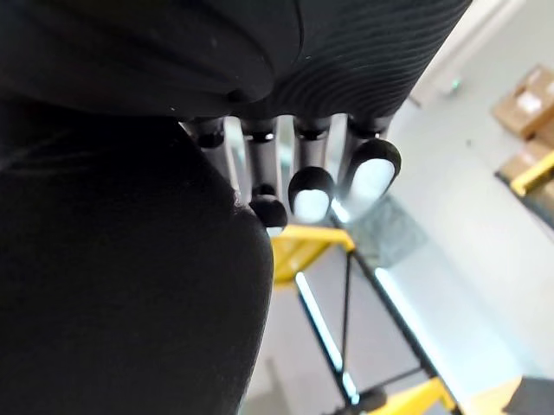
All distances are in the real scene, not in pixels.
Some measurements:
Operator: I'd like to know the distance between the point at (232, 338) and the point at (106, 33). Roughly is fine. Write numbers in words.
Robot: Eight centimetres.
Operator: Distance of the point at (221, 284) from the lens? Roughly is fine. Write numbers in words.
Robot: Seven centimetres.
Operator: Say whether the point at (232, 338) is located less than 4.3 centimetres from the camera that shot this. True or false?
Robot: False.
